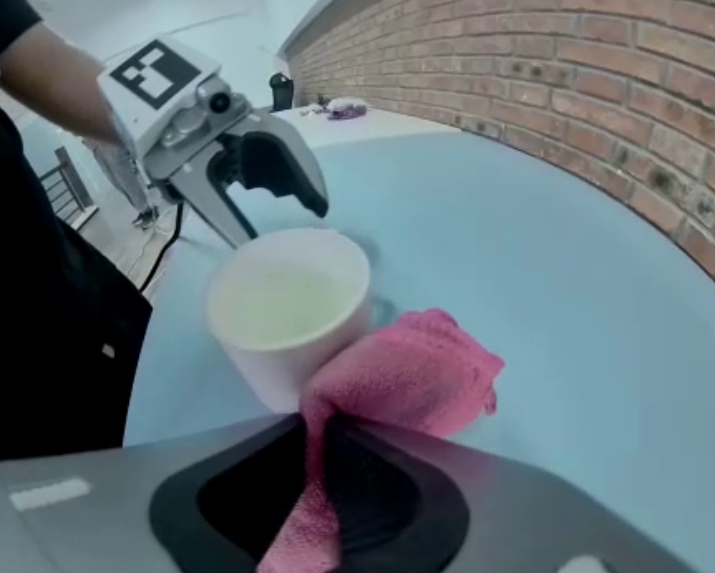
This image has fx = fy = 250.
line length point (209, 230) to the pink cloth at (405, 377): 360 mm.
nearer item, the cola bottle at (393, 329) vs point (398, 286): No cola bottle in view.
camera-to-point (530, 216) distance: 326 mm.
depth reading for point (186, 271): 268 mm.
